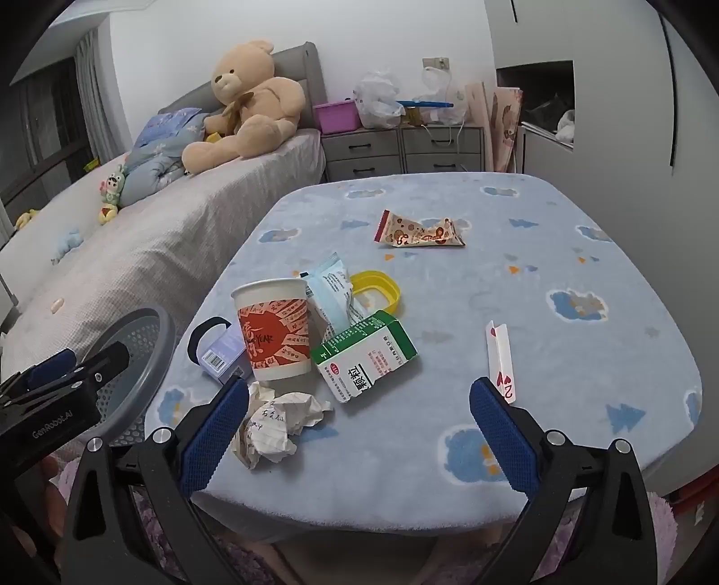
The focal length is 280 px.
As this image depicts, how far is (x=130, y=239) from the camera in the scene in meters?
0.54

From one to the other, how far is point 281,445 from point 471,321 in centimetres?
21.5

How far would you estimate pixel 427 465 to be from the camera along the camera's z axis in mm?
177

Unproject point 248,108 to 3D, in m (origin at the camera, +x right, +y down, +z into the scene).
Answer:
(-0.634, -1.096, 1.190)

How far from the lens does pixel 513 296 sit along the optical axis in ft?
0.94

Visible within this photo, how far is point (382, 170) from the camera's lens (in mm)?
1507

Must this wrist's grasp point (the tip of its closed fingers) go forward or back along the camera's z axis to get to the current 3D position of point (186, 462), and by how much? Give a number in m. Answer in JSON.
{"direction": "back", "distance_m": 0.071}

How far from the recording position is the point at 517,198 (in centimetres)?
47.9

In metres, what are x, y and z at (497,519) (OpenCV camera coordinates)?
(0.098, 0.155, 0.132)

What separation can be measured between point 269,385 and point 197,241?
0.56 m

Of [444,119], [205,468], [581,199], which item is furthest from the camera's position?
[444,119]

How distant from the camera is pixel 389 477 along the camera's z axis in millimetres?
175

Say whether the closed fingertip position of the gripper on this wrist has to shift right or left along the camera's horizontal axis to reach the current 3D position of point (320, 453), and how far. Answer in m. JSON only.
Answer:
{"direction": "left", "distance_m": 0.033}

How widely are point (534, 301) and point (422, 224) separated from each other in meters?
0.23

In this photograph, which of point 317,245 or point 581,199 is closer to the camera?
point 317,245

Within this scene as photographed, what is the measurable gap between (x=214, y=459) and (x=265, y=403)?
0.471 feet

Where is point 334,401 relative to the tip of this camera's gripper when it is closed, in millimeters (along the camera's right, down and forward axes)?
(-24, 52, 102)

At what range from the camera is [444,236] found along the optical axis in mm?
379

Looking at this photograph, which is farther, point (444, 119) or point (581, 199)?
point (444, 119)

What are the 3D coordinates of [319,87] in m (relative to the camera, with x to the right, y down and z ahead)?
(-0.273, -1.432, 1.429)

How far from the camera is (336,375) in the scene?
0.21m

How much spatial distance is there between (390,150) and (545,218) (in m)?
1.24

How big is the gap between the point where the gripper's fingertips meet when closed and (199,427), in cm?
7.8

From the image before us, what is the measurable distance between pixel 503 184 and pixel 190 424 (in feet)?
2.25

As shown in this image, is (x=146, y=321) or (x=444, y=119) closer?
(x=146, y=321)

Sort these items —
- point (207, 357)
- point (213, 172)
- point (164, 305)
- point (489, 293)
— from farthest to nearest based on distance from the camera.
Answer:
point (213, 172) → point (164, 305) → point (489, 293) → point (207, 357)

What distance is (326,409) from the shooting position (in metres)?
0.21
